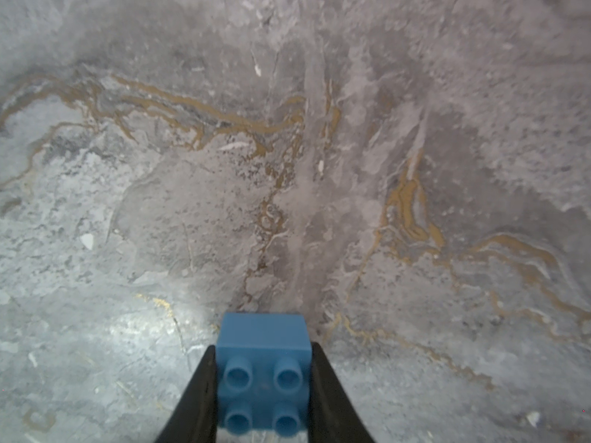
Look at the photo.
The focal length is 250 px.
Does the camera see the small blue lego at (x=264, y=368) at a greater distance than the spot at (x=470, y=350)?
no
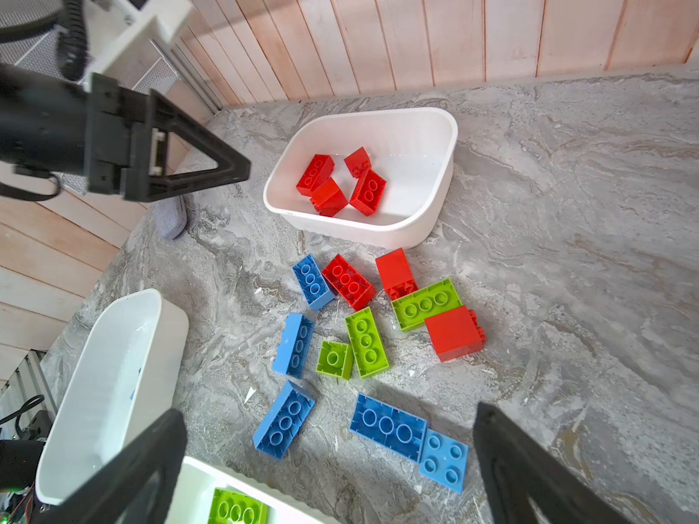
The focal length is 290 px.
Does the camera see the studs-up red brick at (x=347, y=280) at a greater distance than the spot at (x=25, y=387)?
no
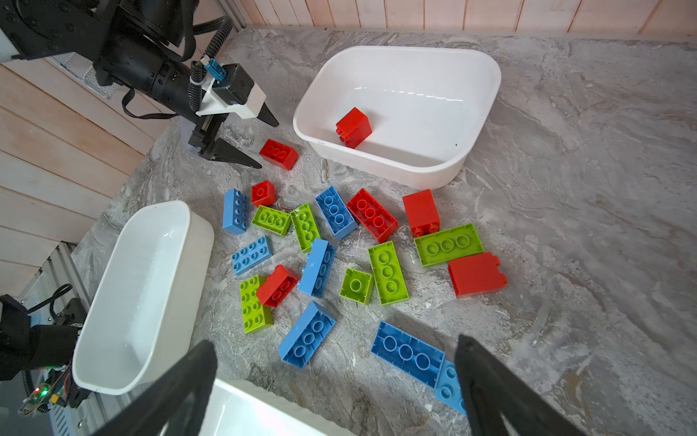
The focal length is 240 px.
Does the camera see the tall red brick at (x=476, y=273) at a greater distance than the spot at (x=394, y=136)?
no
